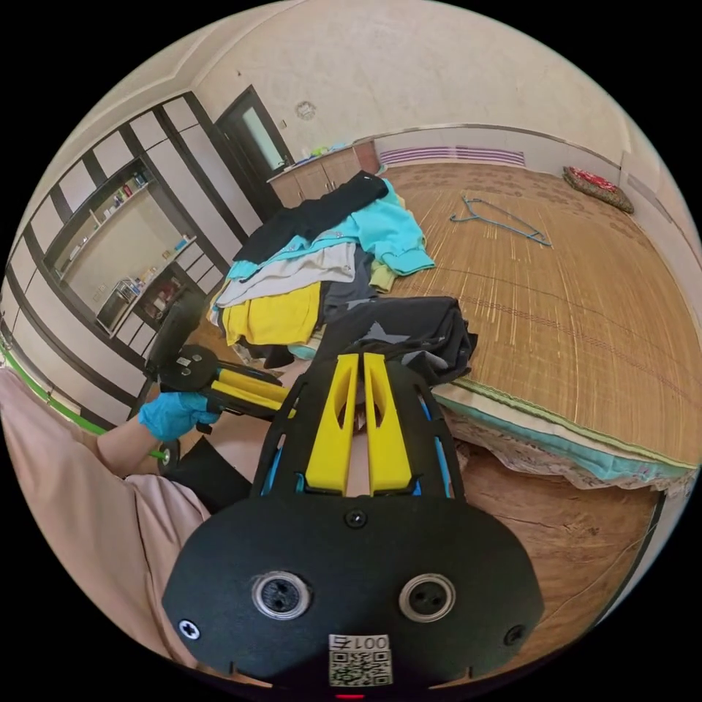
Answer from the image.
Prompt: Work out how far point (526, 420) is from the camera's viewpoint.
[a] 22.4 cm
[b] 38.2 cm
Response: [a]

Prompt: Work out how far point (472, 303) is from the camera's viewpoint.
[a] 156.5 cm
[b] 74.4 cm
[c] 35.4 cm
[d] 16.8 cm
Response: [c]

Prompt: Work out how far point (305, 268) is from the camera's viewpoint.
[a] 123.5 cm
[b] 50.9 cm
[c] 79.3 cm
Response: [b]

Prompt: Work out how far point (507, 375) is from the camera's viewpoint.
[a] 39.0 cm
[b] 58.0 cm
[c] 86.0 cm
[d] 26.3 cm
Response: [d]

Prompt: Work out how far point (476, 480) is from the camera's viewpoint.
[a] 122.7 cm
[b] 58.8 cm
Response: [b]

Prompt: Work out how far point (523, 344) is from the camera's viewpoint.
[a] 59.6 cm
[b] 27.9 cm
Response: [b]

